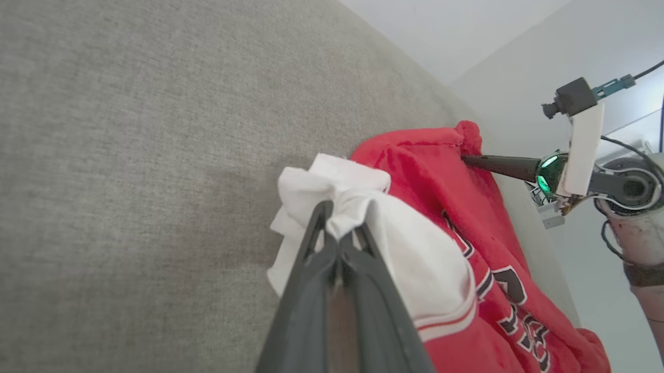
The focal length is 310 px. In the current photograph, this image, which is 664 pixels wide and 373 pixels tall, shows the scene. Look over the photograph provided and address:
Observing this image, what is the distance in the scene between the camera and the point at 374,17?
53.8cm

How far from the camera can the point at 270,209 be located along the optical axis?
156mm

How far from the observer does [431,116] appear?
1.091ft

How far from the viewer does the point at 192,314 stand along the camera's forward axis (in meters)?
0.122

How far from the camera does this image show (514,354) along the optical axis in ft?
0.787

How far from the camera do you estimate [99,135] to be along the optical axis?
4.65 inches

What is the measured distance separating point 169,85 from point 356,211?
0.112 meters

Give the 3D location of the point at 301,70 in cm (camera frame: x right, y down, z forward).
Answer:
(-2.1, -8.0, 21.0)

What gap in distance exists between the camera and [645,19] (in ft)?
2.326

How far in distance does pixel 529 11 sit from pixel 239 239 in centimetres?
74.3

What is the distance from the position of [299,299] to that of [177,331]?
0.075 metres

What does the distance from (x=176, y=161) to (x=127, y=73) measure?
4.5cm

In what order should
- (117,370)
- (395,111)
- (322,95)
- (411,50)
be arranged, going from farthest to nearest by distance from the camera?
(411,50)
(395,111)
(322,95)
(117,370)

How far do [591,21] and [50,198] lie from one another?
3.381 feet

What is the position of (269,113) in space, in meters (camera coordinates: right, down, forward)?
(-0.036, -0.041, 0.176)

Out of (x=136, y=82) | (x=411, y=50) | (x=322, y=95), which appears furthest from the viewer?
(x=411, y=50)

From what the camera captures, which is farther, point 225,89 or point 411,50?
point 411,50

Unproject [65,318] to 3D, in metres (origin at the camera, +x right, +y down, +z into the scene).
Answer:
(-0.083, 0.041, 0.098)

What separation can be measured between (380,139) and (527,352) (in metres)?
0.204

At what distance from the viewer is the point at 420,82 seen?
35.6 centimetres

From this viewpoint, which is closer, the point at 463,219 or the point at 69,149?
the point at 69,149

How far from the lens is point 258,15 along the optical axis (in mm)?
204

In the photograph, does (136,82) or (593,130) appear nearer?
(136,82)
